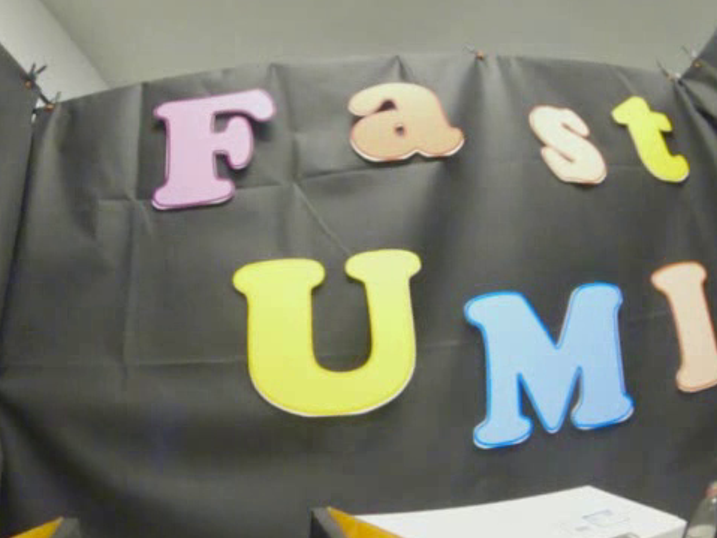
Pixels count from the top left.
How far does the camera sit from the spot at (410,200)? Measure in cm. Answer in a sentence.
=> The photo places the spot at (410,200) at a depth of 101.0 centimeters.
What distance separates the spot at (196,354) from the camera? Measure in cm. Answer in a sentence.
=> In this image, the depth of the spot at (196,354) is roughly 81.5 centimeters.
Along the camera's viewing axis, how much farther is the spot at (497,30) than the spot at (165,177)? Measure in cm. Answer in a sentence.
=> The distance from the camera to the spot at (497,30) exceeds that to the spot at (165,177) by 138.2 centimeters.
Give me the range from the camera to the spot at (304,325). Measure in cm. Answer in a sentence.
=> From the viewpoint of this photo, the spot at (304,325) is 86.3 centimeters away.
How far is the spot at (487,283) from where the picture was taken? Measure in cm. Answer in a sentence.
=> The spot at (487,283) appears at a camera distance of 93.2 centimeters.
If you measured straight from the spot at (304,325) to the spot at (487,283) with a ruler, what would you get? Measure in cm. Answer in a sentence.
=> The distance separating the spot at (304,325) and the spot at (487,283) is roughly 37.3 centimeters.
